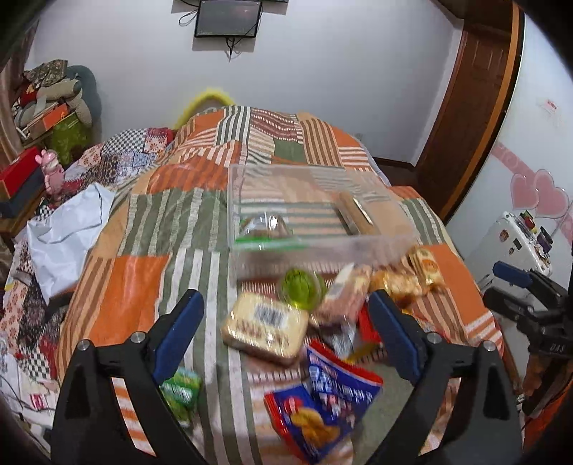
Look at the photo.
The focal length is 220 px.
[request] From this vantage point, how far off is the spot at pixel x=241, y=145? Reply in plain English.
[reply] Estimated at 55.7 centimetres.
[request] From this vantage point, how far off is the spot at pixel x=350, y=222? Reply in plain English.
[reply] Estimated at 34.4 centimetres.
[request] From this vantage point, how far off is the spot at pixel x=226, y=304? Reply in plain English.
[reply] Estimated at 23.5 centimetres.
[request] From this vantage point, how far off is the spot at pixel x=265, y=89? Reply in plain English.
[reply] Estimated at 134.4 centimetres.
[request] From this vantage point, how far off is the spot at pixel x=271, y=270? Reply in plain English.
[reply] Estimated at 26.3 centimetres.
